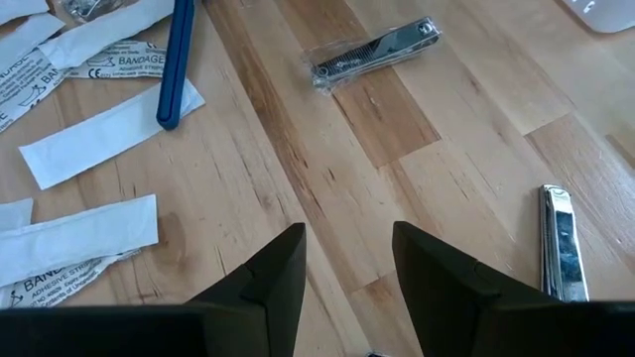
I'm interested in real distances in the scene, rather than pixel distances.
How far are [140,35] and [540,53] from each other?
0.840ft

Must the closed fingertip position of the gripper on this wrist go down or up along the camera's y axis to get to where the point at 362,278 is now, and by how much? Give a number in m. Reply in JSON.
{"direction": "down", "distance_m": 0.028}

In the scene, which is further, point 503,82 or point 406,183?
point 503,82

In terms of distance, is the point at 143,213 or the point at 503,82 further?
the point at 503,82

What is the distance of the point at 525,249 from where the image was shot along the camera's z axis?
6.27 inches

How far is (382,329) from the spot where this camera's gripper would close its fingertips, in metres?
0.062

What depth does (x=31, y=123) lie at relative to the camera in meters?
0.175

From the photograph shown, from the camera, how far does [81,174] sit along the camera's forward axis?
0.543 feet

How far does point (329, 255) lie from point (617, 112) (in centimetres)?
19.3

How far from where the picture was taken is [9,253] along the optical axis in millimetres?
146

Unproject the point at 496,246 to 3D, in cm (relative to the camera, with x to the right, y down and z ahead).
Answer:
(8.6, 3.4, 15.9)

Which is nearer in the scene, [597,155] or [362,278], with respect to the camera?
[362,278]

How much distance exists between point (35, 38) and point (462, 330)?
0.267 meters

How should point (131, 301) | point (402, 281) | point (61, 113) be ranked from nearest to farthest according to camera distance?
point (402, 281) < point (131, 301) < point (61, 113)

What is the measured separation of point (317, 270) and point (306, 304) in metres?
0.016

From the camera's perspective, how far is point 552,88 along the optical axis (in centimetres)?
19.7

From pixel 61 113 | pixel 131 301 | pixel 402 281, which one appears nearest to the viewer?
pixel 402 281

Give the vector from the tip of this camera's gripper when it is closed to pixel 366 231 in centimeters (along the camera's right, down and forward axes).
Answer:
(1.1, 0.8, 5.1)

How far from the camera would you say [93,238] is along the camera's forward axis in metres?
0.150

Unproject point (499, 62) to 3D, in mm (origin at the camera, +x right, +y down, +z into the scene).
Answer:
(112, -73, 203)

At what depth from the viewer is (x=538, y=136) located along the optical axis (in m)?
0.184

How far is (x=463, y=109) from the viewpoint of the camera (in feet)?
0.620

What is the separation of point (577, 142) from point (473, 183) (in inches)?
2.79

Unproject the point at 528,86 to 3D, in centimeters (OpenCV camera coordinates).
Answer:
(12.6, -5.7, 19.7)

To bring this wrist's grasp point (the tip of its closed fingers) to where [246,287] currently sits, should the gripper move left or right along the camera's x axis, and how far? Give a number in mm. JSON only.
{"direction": "left", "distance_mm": 26}

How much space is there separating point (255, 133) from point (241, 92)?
2.9cm

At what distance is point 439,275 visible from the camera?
7.3 centimetres
